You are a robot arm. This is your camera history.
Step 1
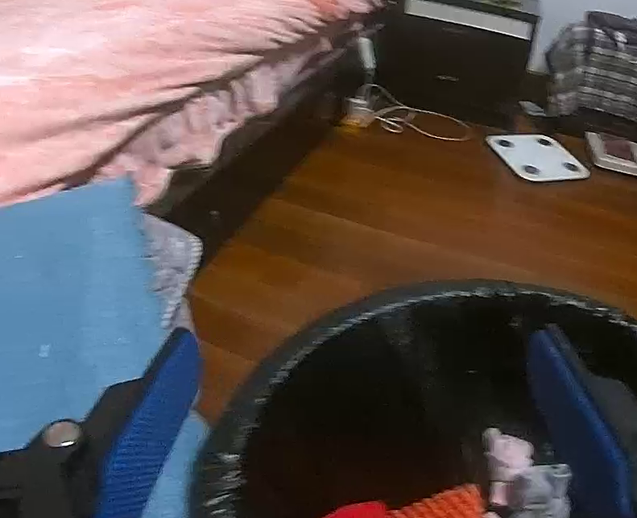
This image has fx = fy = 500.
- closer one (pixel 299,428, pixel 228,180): pixel 299,428
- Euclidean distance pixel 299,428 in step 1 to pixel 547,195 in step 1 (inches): 52.6
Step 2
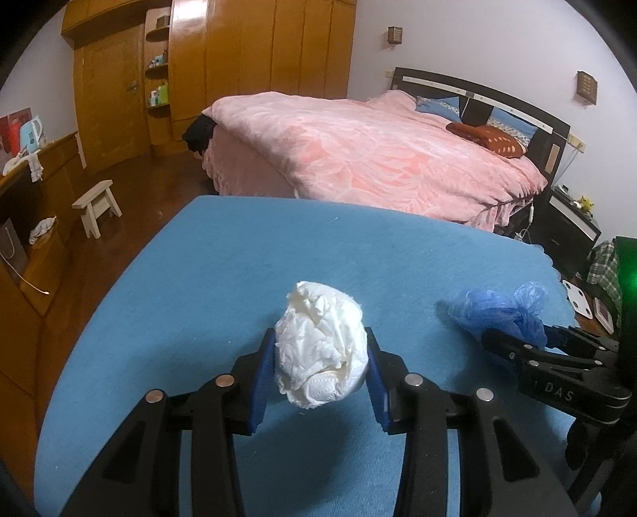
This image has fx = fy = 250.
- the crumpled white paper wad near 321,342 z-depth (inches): 4.1
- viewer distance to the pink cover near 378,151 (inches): 18.2
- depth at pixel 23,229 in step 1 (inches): 15.8
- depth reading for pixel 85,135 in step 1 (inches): 26.5
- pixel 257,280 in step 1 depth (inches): 42.8
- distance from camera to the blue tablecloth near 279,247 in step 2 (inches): 9.7
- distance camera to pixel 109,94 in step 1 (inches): 28.1
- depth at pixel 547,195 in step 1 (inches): 54.7
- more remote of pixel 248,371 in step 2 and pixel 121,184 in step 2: pixel 121,184 in step 2
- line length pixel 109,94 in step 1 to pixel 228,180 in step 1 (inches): 15.3
